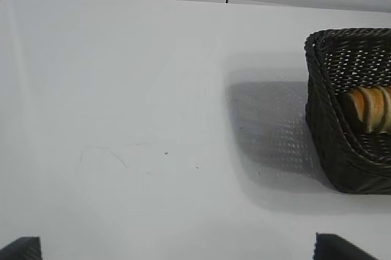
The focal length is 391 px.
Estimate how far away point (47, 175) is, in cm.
46.5
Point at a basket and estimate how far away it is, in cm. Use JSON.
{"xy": [328, 143], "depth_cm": 44.5}
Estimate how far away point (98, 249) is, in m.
0.41
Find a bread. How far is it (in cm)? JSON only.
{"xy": [383, 109], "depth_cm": 49.2}
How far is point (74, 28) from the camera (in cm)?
63.3
